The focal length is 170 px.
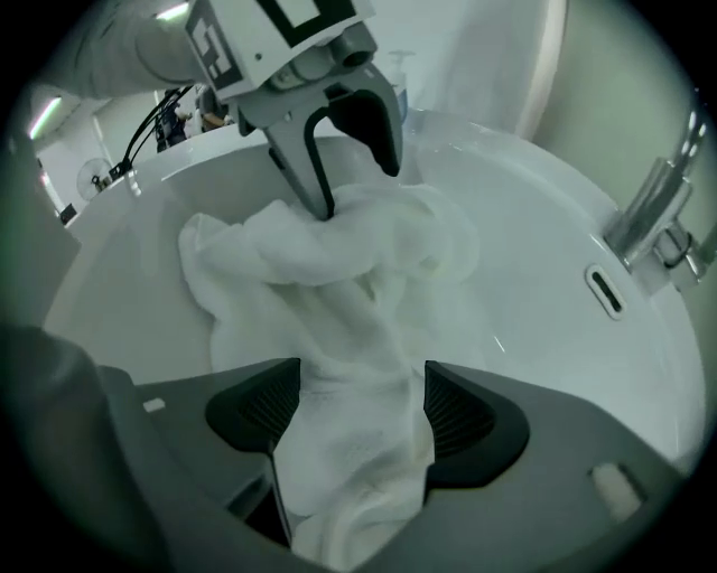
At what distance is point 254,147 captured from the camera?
0.509ft

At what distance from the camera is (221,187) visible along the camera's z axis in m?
0.149

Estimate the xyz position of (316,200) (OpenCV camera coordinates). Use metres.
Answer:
(-0.032, -0.060, 0.119)

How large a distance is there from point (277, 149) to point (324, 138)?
0.136 m

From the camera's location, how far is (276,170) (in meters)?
0.169

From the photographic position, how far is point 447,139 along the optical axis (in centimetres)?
19.9

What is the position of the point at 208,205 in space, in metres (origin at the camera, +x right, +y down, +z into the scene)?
(-0.172, -0.085, 0.147)

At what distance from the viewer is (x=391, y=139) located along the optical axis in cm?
12.0

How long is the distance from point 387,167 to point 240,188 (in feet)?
0.547

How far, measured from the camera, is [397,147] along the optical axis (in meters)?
0.129

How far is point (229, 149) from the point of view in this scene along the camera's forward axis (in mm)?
147

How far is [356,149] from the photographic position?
0.194 meters

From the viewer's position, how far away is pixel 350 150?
191mm

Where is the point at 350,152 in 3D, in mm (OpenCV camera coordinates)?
(-11, -168, 192)
